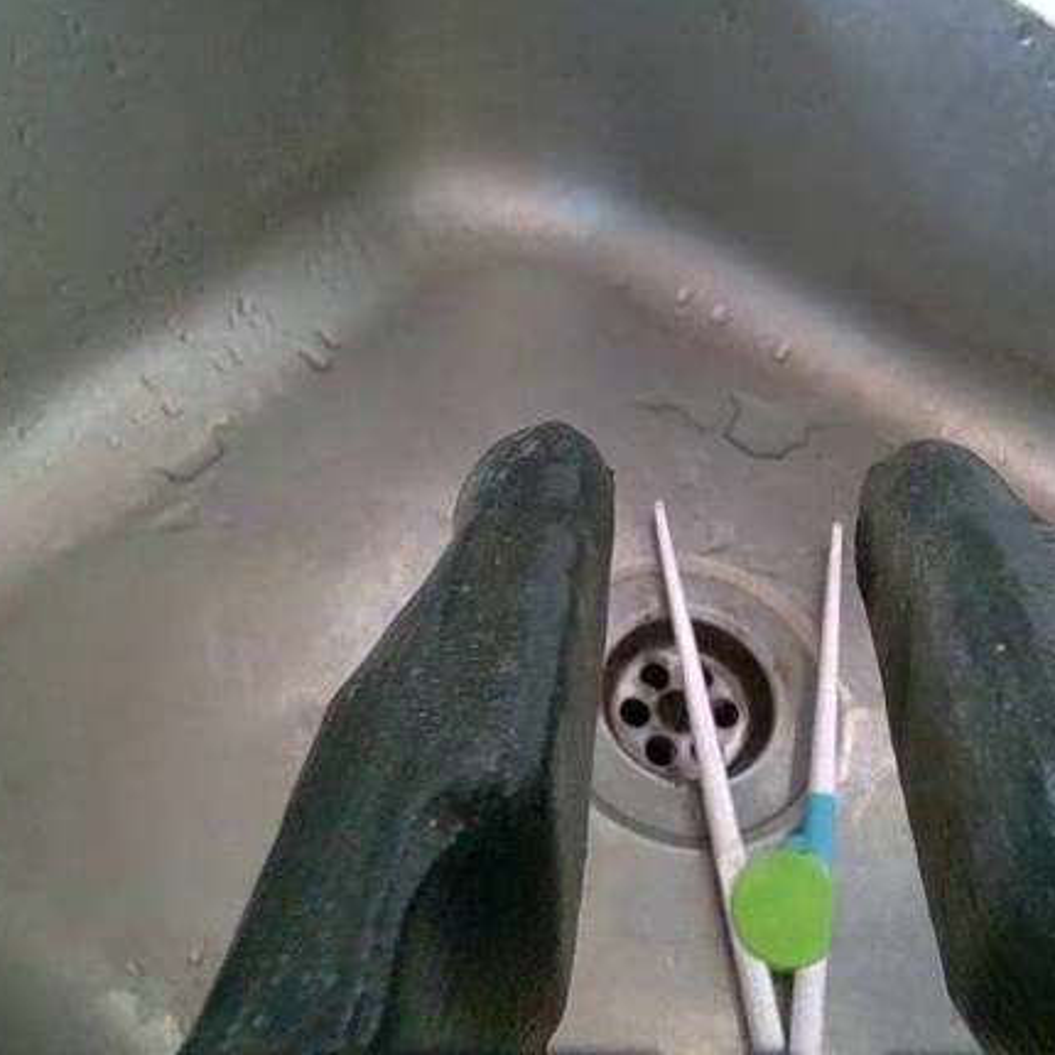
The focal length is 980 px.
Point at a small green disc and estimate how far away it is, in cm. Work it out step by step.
Position in the image: (781, 906)
Edge pixels: (782, 850), (782, 970)
Size in pixels = 970 - 850 = 120 px
Real size ≈ 2.8 cm
Depth = focal length * real size / size in pixels = 980 * 2.8 / 120 = 22.9 cm
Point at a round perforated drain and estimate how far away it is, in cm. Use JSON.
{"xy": [754, 651], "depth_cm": 29.4}
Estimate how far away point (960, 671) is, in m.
0.067
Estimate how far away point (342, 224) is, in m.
0.329
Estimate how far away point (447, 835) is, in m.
0.055
